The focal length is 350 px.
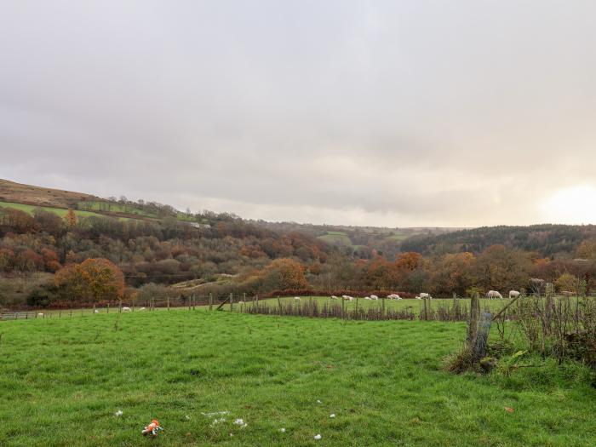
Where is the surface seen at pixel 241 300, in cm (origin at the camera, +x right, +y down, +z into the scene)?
(-777, 1052, 4859)

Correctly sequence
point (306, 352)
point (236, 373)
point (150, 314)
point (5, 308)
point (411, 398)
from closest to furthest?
1. point (411, 398)
2. point (236, 373)
3. point (306, 352)
4. point (150, 314)
5. point (5, 308)

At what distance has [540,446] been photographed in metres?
6.14

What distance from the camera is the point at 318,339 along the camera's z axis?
15445 mm

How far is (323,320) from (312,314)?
10.9 ft

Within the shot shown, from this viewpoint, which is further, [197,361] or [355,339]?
[355,339]

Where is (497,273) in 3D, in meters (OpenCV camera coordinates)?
(29.92, 7.53, 53.03)

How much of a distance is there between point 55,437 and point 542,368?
11.4 metres

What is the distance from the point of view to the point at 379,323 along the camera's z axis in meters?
20.6

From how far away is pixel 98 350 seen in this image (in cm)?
1356

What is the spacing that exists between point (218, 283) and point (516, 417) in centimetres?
7526

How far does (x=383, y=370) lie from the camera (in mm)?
10773

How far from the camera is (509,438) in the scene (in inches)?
255

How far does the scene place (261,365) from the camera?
11.7 m

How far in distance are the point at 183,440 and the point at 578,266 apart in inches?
2713

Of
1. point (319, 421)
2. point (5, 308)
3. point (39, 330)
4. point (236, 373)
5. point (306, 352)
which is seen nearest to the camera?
point (319, 421)

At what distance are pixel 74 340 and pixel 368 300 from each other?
95.1 feet

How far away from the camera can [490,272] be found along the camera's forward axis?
53219 mm

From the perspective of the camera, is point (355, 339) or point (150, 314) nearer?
point (355, 339)

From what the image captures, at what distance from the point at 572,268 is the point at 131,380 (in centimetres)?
6799

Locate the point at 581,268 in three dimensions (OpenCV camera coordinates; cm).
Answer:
(4418, 702, 5506)

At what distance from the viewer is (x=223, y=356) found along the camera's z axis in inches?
494
